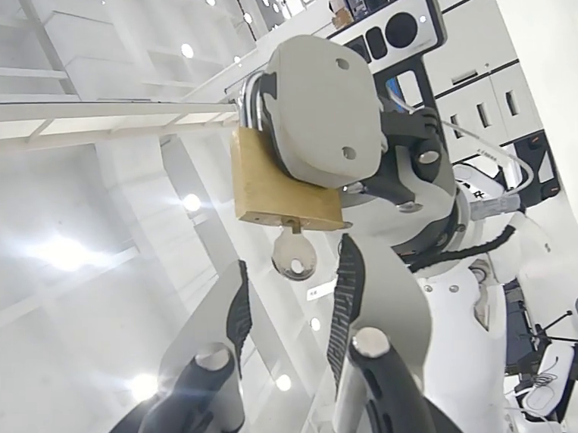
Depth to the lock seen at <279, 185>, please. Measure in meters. 0.126 meters
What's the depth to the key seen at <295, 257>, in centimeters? 13.1 centimeters
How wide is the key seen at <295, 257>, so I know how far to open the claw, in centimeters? 1.8 centimeters
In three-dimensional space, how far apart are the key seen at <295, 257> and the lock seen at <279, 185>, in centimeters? 2.6 centimeters
